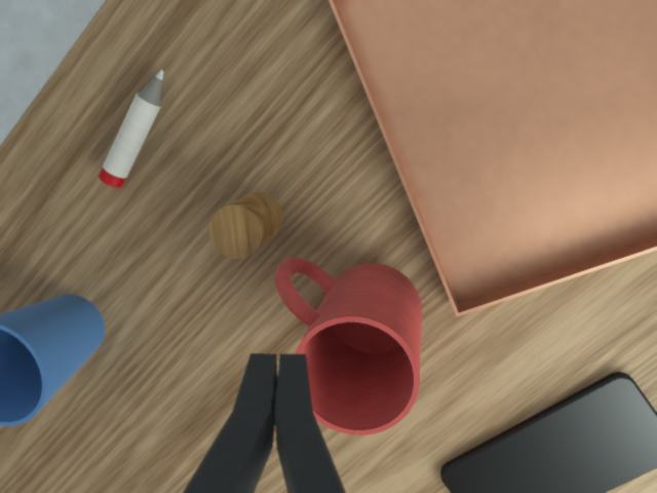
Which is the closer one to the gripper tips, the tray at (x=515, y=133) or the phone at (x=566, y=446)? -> the tray
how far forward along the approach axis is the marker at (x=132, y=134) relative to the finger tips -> about 0.275 meters
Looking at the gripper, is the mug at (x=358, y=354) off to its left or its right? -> right
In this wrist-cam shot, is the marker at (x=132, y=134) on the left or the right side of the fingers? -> left
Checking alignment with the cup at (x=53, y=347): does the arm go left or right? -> left
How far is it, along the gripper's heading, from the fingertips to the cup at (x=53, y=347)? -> about 0.184 meters
